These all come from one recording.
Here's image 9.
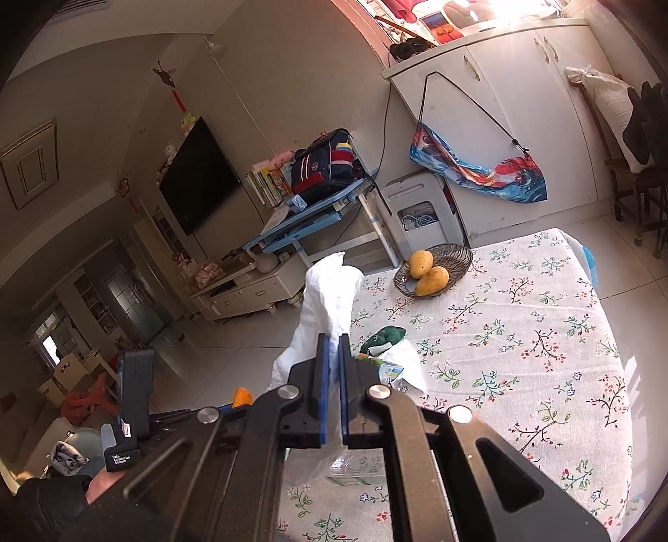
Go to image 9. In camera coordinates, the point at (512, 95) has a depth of 67 cm.
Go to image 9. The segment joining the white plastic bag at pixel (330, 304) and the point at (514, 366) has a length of 22 cm.
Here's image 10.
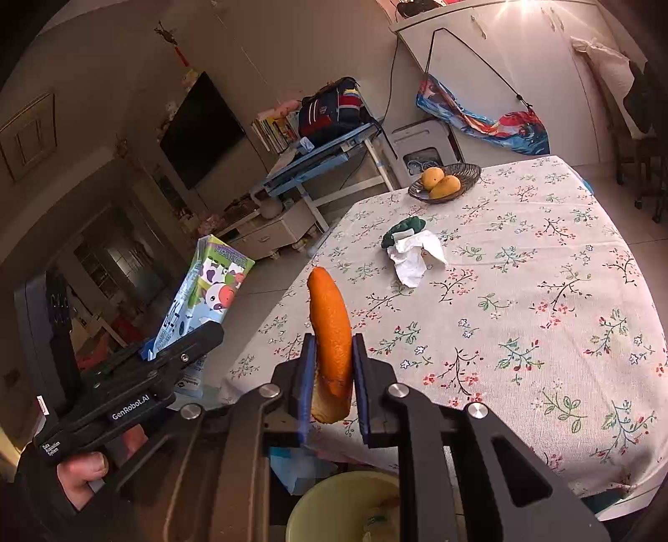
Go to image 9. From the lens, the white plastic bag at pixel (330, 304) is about 13 cm away.
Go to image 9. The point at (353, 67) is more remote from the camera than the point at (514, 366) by 85 cm.
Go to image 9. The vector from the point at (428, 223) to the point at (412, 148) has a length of 39 cm.
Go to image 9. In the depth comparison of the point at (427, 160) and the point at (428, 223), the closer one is the point at (427, 160).
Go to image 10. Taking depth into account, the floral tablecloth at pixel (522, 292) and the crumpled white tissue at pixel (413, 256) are 15 cm apart.
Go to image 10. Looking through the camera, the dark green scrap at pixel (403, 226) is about 34 cm away.
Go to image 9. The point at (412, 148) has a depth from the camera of 101 cm.
